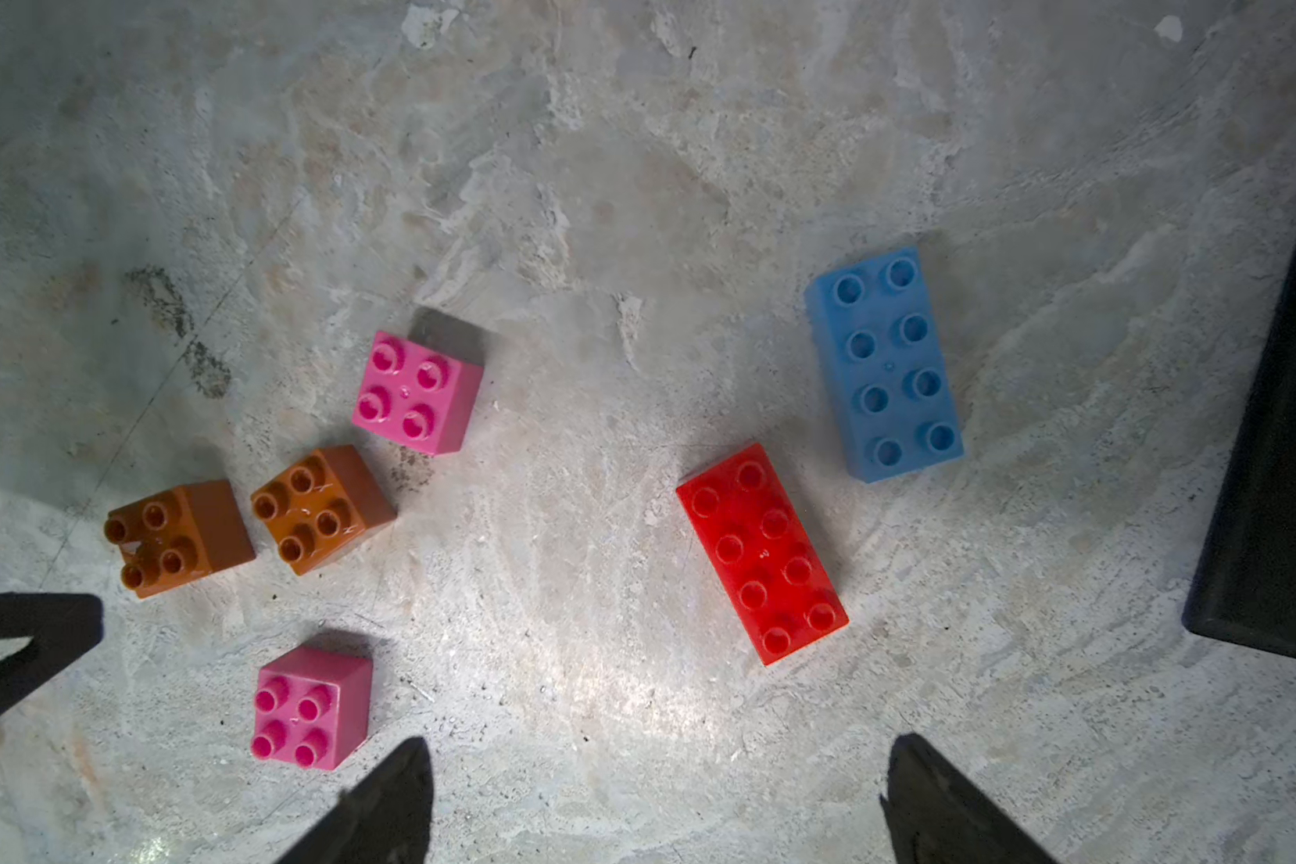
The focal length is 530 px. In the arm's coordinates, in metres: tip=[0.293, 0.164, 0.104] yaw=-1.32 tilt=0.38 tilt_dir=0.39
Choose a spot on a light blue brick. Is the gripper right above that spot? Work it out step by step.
Light blue brick: at (869, 301)
Where the gripper would land: (670, 587)
Gap right in the image ≈ 0.060 m
Gap up in the image ≈ 0.091 m
Image right, in the arm's axes = (cos(yaw), sin(yaw)) = (cos(-1.32), sin(-1.32)) = (0.248, -0.969)
Image up, in the arm's axes = (-sin(yaw), cos(yaw)) = (0.969, 0.248)
Move = gap right × image right + gap up × image up = 0.060 × (0.248, -0.969) + 0.091 × (0.969, 0.248) = (0.103, -0.036) m
New position = tip + move = (0.293, 0.164) + (0.103, -0.036) = (0.396, 0.128) m
Distance to move = √(0.103² + (-0.036)²) = 0.109 m
Lined up (within 0.02 m)? 0.109 ≥ 0.02, so no
